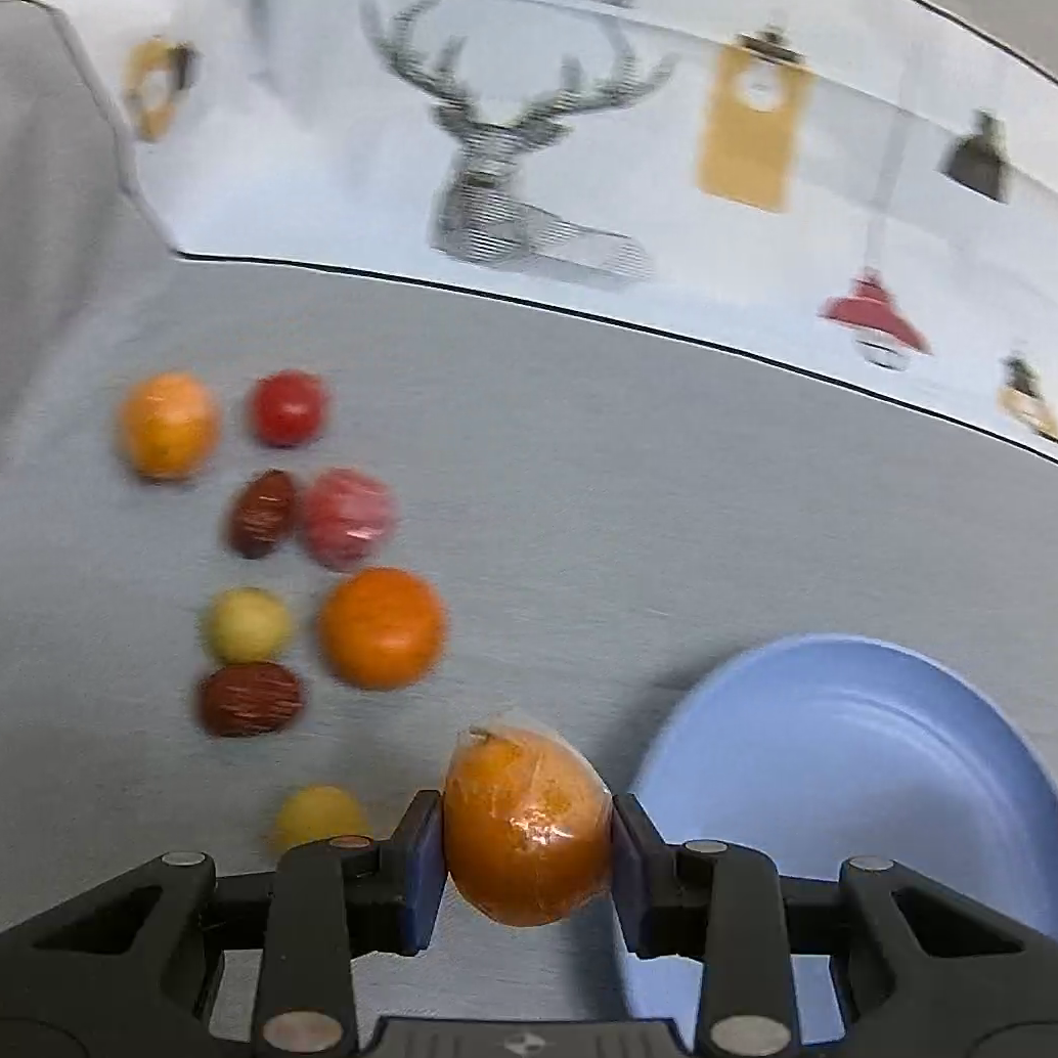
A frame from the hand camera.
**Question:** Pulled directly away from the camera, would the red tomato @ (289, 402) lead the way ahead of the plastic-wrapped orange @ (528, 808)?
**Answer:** yes

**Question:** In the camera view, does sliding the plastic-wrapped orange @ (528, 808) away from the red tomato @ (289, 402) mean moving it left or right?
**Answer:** right

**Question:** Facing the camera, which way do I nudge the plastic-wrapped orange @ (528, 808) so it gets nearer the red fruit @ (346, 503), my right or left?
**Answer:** right

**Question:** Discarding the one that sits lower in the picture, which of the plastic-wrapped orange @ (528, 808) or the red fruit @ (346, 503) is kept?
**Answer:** the red fruit

